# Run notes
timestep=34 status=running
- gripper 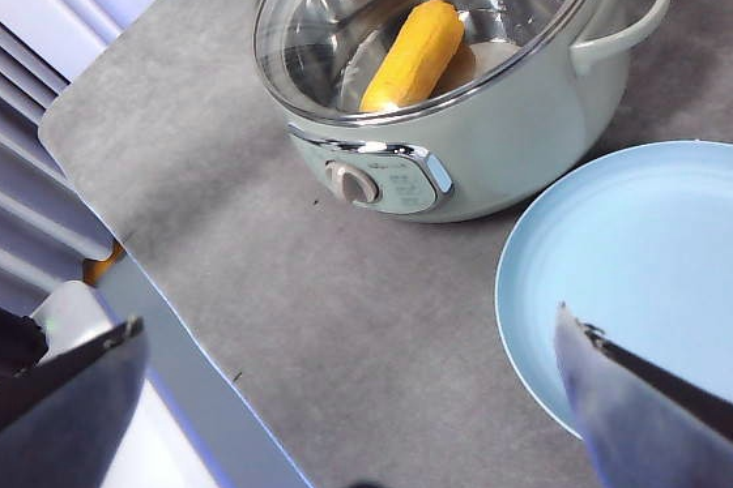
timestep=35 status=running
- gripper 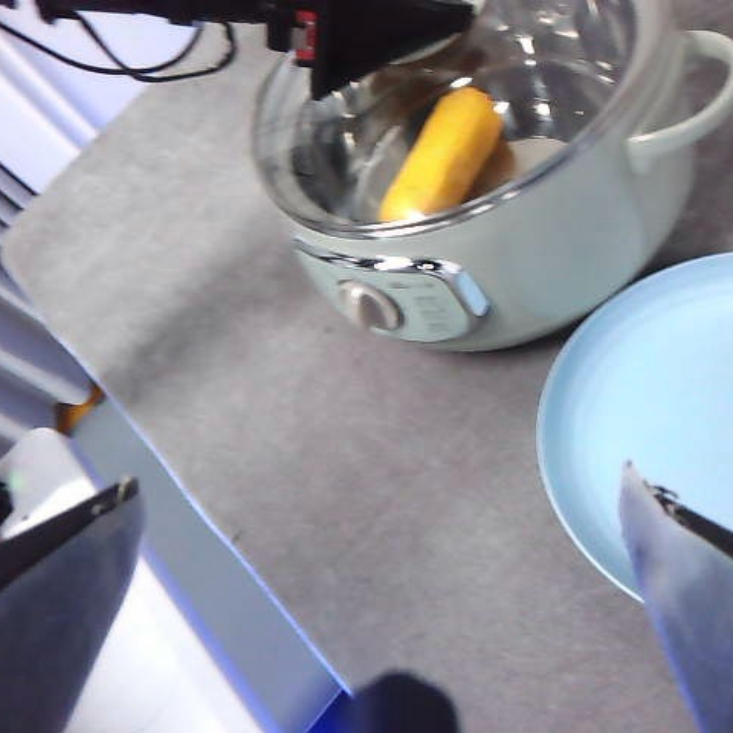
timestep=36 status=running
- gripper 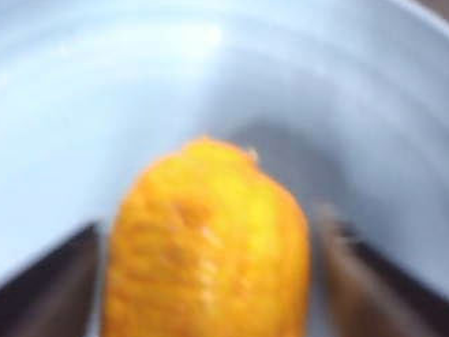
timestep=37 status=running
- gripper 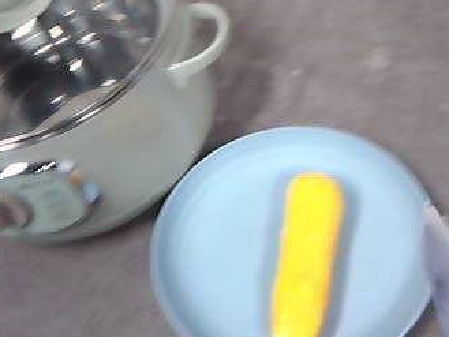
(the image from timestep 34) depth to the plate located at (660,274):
35.4 cm
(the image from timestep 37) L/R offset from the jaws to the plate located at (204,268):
Left by 0.7 cm
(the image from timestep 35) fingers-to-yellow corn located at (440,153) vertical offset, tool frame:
Up by 4.1 cm
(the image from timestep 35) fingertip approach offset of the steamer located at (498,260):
22.3 cm
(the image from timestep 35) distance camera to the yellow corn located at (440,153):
41.7 cm
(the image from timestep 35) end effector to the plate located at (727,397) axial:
21.2 cm
